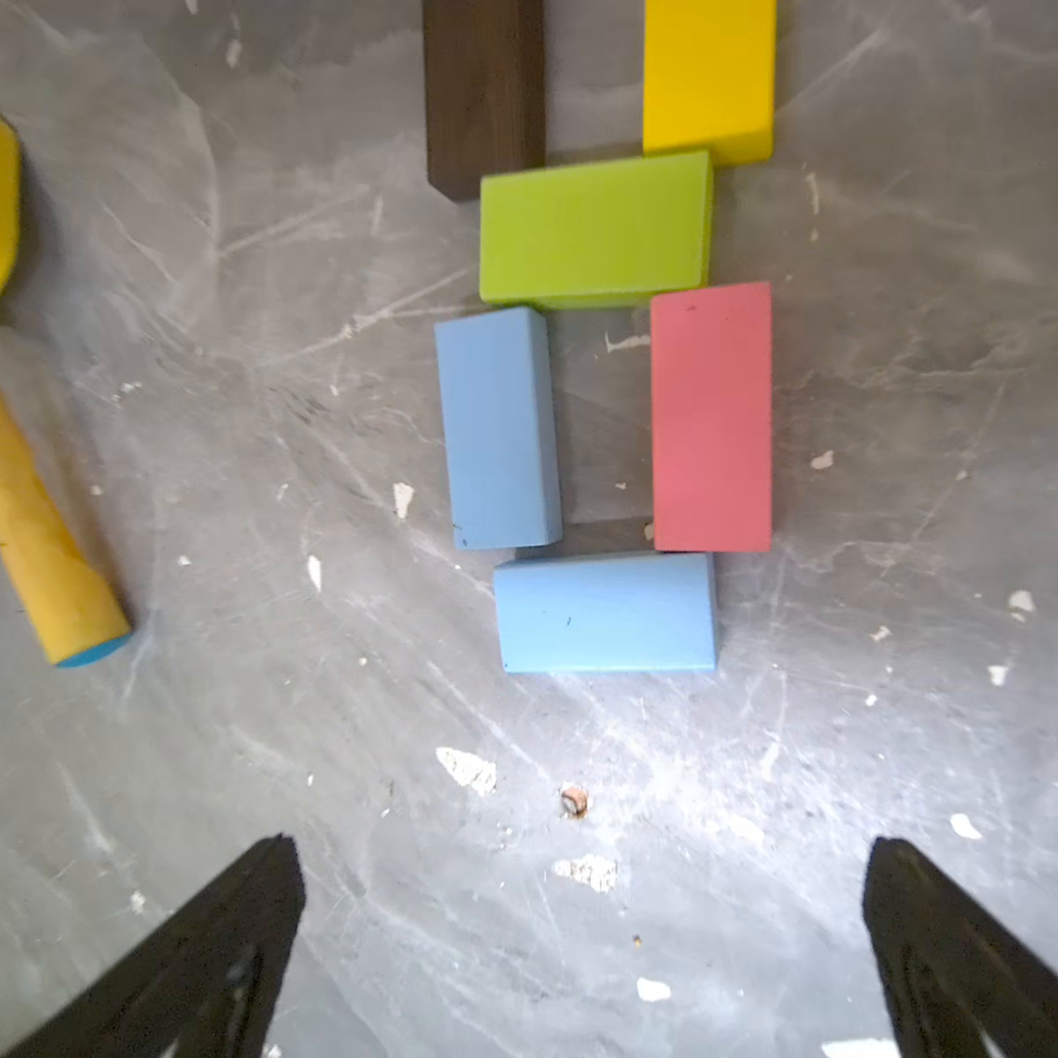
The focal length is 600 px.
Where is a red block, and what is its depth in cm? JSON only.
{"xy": [712, 336], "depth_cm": 14.3}
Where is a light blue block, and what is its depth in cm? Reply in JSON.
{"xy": [600, 611], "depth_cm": 15.7}
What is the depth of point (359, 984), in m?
0.214
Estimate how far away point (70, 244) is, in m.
0.220
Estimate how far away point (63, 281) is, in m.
0.223
